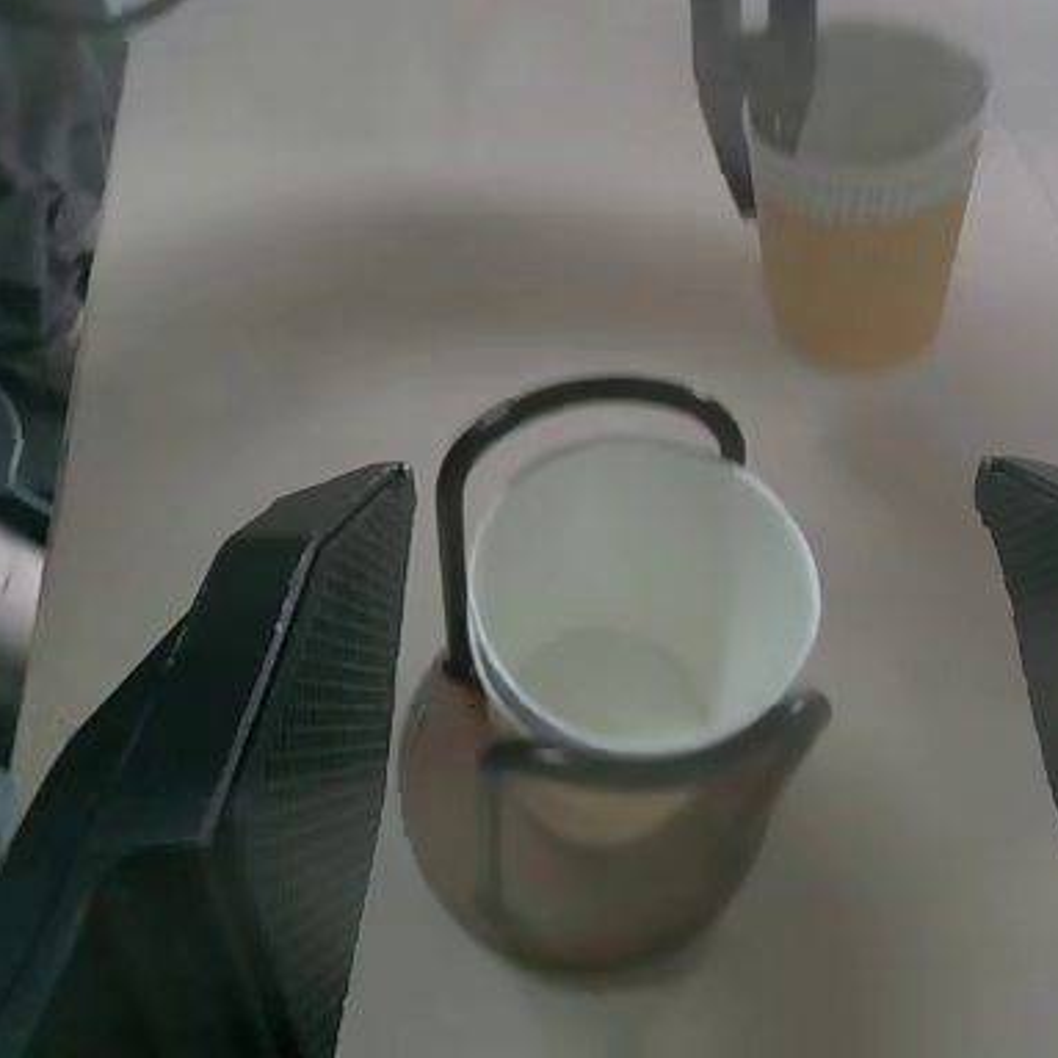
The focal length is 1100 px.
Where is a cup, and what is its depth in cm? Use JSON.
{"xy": [863, 208], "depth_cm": 29.3}
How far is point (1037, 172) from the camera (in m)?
0.475
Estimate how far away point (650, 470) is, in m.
0.254
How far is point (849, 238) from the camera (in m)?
0.303
